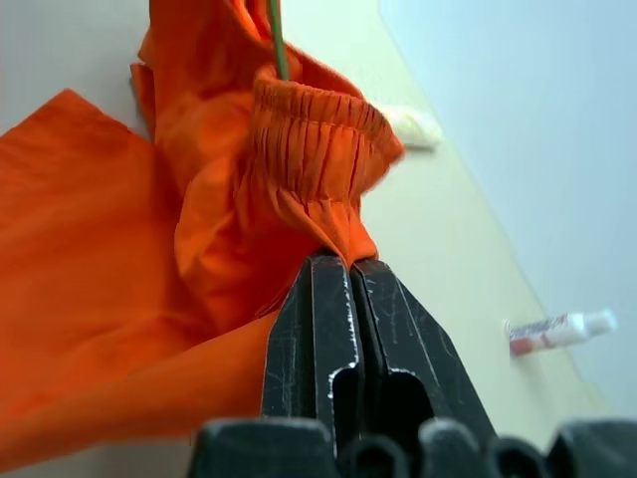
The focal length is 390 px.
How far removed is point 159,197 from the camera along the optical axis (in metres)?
0.235

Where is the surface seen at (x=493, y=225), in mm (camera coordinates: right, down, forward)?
(312, -22, 678)

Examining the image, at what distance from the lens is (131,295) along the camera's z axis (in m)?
0.206

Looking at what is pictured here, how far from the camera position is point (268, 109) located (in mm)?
100

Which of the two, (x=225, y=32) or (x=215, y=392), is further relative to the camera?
(x=225, y=32)

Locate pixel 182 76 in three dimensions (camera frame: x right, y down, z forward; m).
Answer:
(-0.070, -0.087, 0.210)

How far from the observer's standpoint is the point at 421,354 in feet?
0.203

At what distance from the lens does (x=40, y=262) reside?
198mm

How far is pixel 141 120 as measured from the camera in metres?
0.292

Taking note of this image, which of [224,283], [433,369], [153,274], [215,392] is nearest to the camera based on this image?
[433,369]

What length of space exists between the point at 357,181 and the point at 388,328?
0.153 feet

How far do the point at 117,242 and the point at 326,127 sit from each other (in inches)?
6.65

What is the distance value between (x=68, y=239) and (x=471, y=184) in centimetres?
64.9

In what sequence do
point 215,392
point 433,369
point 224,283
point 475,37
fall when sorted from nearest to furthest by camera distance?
point 433,369, point 215,392, point 224,283, point 475,37

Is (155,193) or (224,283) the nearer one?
(224,283)

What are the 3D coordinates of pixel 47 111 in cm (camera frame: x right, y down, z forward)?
(-16.9, -8.1, 24.7)

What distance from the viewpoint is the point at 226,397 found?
90 millimetres

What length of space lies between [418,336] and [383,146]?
0.056 m

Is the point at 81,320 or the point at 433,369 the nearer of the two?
the point at 433,369

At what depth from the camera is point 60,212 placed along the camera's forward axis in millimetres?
211

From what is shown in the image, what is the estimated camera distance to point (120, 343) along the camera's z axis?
18.9cm

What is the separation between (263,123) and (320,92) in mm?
17

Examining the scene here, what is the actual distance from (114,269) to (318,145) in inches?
6.41
